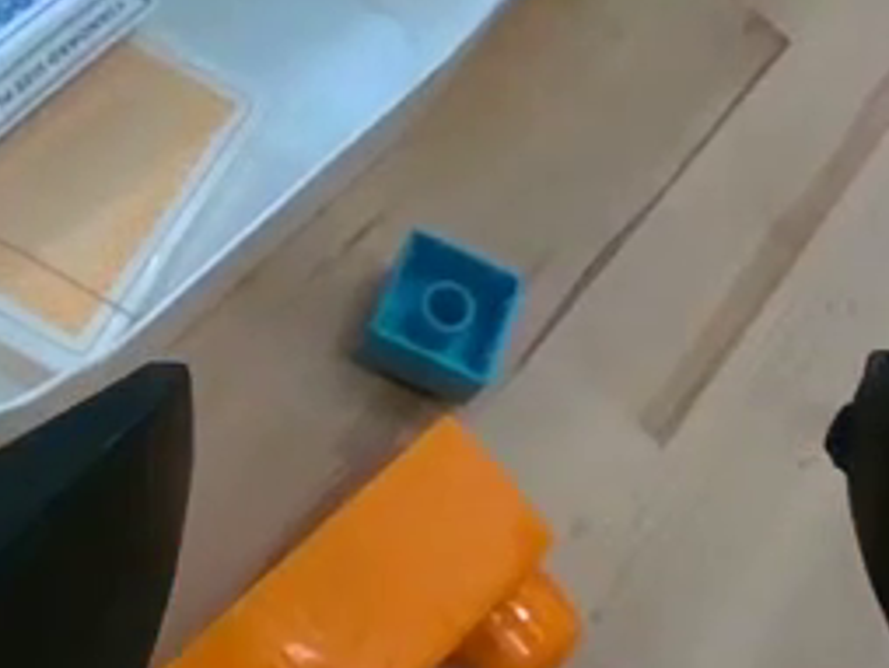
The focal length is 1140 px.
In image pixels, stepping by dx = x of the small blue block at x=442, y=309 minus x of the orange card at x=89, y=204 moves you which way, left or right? right
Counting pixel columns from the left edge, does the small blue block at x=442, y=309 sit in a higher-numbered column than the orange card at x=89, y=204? yes
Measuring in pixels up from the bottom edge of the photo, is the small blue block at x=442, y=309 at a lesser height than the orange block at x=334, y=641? no
